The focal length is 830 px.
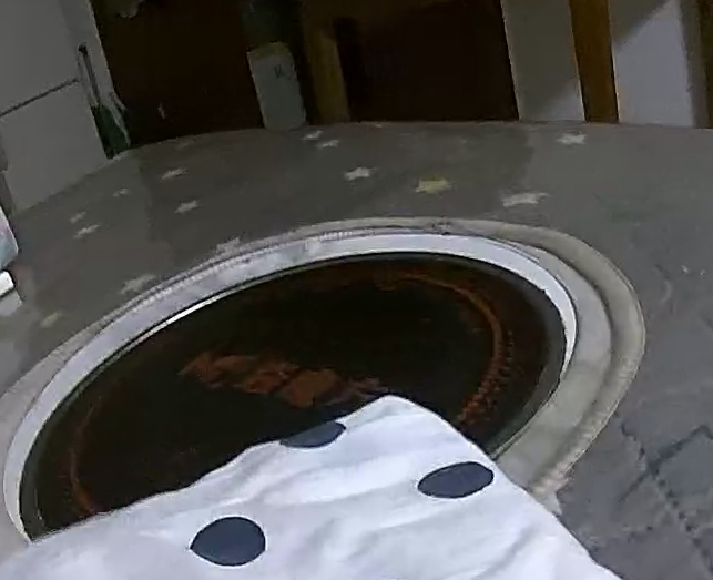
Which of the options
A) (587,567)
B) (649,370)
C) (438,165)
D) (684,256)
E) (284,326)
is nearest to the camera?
(587,567)

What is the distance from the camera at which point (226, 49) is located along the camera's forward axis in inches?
148.86

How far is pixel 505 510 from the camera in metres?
0.20

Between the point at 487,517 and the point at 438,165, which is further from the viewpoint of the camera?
the point at 438,165

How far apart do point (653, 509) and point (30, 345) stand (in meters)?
0.38

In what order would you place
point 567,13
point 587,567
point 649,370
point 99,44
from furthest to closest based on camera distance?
point 99,44 > point 567,13 > point 649,370 > point 587,567

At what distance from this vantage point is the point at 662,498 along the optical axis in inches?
8.38

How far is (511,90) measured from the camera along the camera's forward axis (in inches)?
101.95

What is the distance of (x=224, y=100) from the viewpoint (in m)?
3.88

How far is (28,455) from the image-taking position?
1.154 feet

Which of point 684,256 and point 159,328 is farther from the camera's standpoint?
point 159,328

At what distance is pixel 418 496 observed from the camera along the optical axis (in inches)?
8.16

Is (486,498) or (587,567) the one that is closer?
(587,567)

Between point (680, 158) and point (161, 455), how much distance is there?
33.6cm

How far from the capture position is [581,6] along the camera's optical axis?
4.832 ft

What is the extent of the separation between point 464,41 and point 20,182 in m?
1.94

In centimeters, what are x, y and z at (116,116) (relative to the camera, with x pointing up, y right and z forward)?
(89.6, -122.1, 398.5)

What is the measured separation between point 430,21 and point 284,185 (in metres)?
2.27

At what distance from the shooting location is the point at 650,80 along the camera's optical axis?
224.3 cm

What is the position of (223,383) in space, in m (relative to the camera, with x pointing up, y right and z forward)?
(-0.039, -0.058, 0.355)

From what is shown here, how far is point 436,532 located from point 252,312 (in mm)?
242

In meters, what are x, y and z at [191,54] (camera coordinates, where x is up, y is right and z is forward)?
(1.149, -0.827, 3.846)

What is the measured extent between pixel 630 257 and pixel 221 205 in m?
0.33
